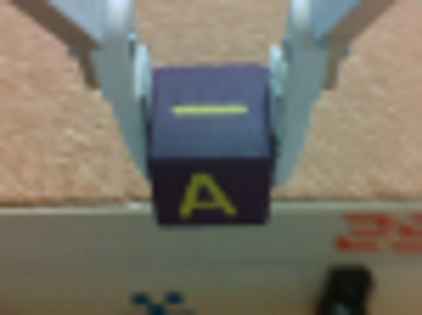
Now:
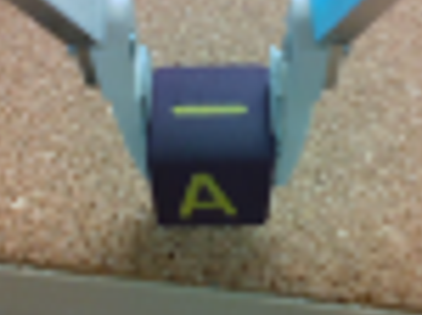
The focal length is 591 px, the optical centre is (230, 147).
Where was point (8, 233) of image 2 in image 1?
out of view
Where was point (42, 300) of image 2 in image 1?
out of view
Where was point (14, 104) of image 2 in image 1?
out of view
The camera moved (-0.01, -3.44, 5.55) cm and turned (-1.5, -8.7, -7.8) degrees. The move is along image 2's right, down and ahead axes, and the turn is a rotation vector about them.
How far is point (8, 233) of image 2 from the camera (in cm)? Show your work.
Same point in image 1: out of view, so can't triangulate
Depth by eye ≈ 20.6 cm
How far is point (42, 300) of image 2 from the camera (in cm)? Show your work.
Same point in image 1: out of view, so can't triangulate
Depth by eye ≈ 20.9 cm
